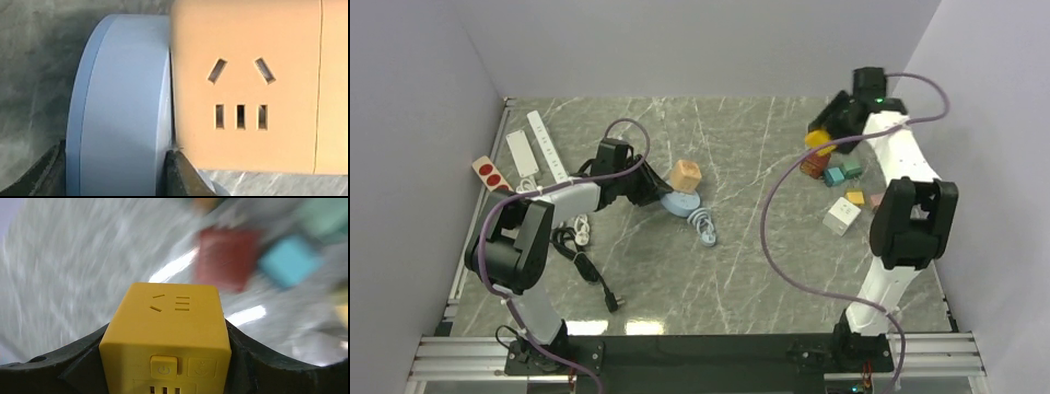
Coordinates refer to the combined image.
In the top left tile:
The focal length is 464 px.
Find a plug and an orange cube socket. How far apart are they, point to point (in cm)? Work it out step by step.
Plug: pixel (117, 149), depth ≈ 13.2 cm
Orange cube socket: pixel (273, 78), depth ≈ 13.5 cm
Difference across the image ≈ 5.0 cm
Depth difference = 13.5 - 13.2 = 0.3 cm
Straight-line distance = sqrt(difference across the image^2 + depth difference^2) = sqrt(5.0^2 + 0.3^2) = 5.0 cm
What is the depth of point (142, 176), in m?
0.132
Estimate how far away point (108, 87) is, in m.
0.135
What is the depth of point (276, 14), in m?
0.130
